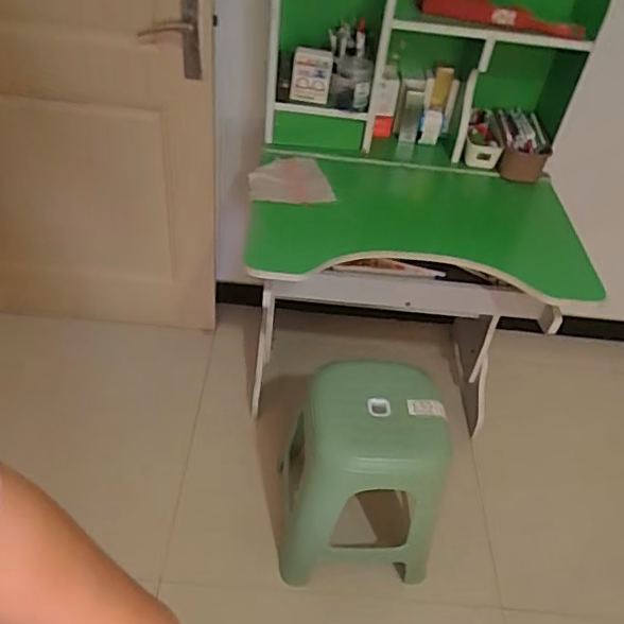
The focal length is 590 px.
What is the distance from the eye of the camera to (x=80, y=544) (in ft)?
1.419

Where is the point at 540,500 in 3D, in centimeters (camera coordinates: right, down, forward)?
(62.2, 51.2, 160.1)

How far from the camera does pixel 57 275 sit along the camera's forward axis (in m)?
1.788

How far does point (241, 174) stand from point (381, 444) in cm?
84.1

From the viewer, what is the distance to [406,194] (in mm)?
1469

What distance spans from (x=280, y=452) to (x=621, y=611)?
92.6 cm

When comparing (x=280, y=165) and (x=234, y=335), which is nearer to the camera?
(x=280, y=165)

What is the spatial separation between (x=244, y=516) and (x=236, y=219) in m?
0.818

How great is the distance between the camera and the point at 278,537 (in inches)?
56.25

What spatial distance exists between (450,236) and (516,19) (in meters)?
0.548

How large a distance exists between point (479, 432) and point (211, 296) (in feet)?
2.895

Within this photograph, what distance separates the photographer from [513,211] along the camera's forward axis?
1.427 metres

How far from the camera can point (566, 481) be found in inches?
67.43

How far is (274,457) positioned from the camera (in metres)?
1.585

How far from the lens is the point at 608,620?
1408 mm

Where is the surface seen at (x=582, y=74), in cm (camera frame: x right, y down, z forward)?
(55.0, -48.3, 119.9)

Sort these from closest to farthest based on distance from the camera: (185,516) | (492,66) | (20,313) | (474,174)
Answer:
(492,66)
(474,174)
(185,516)
(20,313)

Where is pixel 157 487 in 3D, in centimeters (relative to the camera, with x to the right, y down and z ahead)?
(-43.3, 49.3, 165.3)

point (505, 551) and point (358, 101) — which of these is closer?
point (358, 101)

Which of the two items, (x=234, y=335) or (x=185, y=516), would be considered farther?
(x=234, y=335)

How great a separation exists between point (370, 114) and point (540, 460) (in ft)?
3.573

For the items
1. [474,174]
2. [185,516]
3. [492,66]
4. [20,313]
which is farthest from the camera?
[20,313]

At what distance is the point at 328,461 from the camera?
1.150 m
